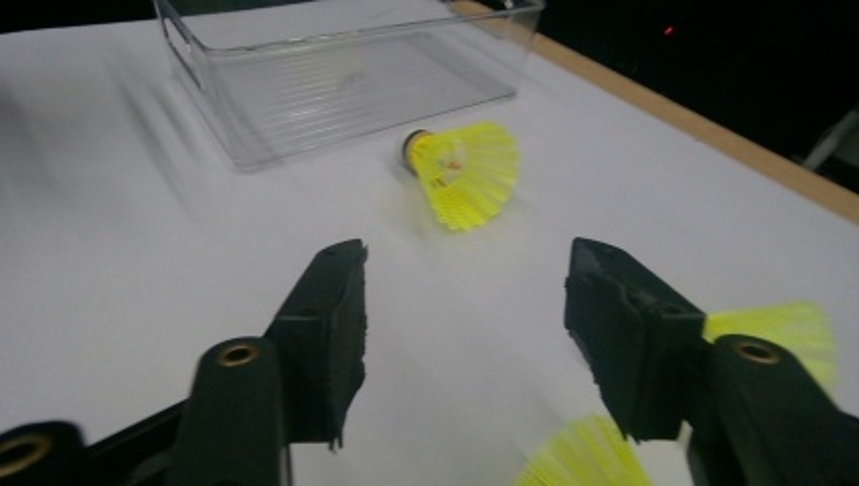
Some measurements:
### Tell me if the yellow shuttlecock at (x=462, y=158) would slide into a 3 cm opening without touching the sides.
no

